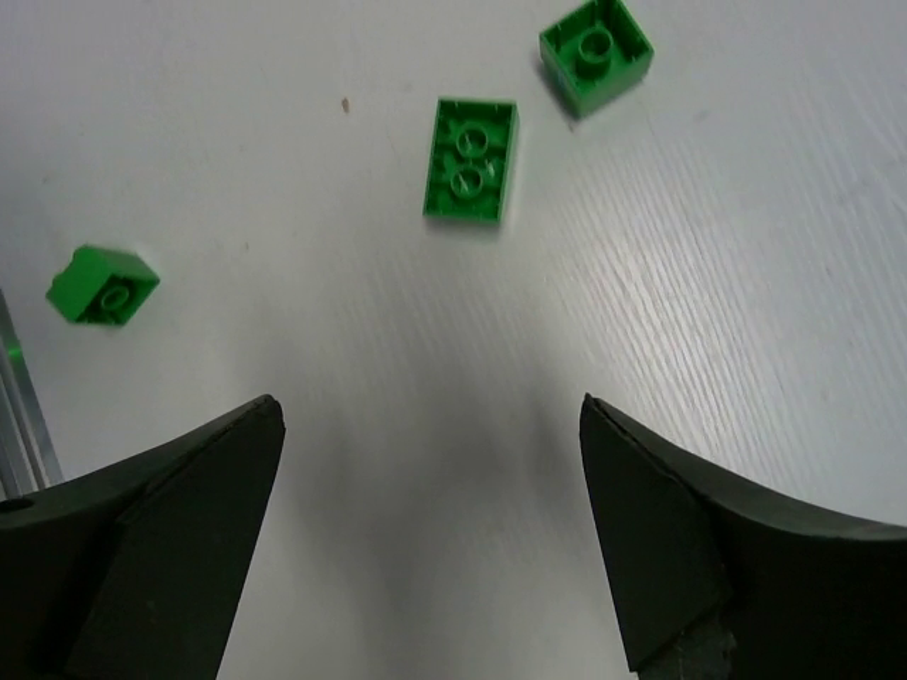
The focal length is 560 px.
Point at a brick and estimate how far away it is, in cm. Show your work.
Position in the image: (102, 284)
Opposite edges: (73, 322), (128, 252)
Size in the image = √((128 - 73)² + (322 - 252)²) = 89 px
True size ≈ 4.2 cm
Depth = focal length × true size / size in the image = 560 × 4.2 / 89 = 26.4 cm
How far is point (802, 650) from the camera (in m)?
0.06
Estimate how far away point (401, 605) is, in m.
0.25
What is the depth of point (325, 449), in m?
0.26
